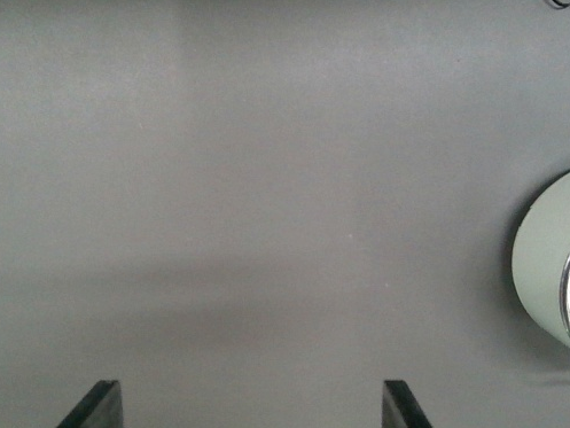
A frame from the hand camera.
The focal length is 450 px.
[request] From where this photo was taken, how far away is the surface at (x=568, y=256)? Roughly is fine. Spell it out.
[reply] forty-eight centimetres
[request] What's the as-the-crow-flies distance from the surface at (x=539, y=34) to the surface at (x=204, y=163)? Roughly is fine. Spell it out.
[reply] forty-three centimetres
[request] Is the camera more than 90 centimetres away from the surface at (x=189, y=282)?
[reply] no
